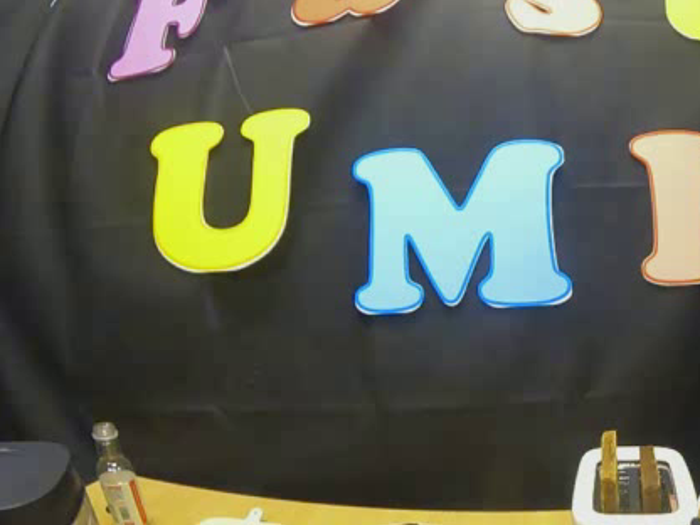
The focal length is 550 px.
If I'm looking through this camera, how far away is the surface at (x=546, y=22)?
The surface at (x=546, y=22) sits about 36 in away.
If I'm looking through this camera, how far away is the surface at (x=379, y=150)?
The surface at (x=379, y=150) sits about 38 in away.
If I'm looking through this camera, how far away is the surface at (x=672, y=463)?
The surface at (x=672, y=463) sits about 17 in away.
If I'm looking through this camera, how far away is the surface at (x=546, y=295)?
The surface at (x=546, y=295) sits about 33 in away.
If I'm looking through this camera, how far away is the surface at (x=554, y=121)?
The surface at (x=554, y=121) sits about 35 in away.
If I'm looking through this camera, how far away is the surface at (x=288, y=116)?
The surface at (x=288, y=116) sits about 39 in away.
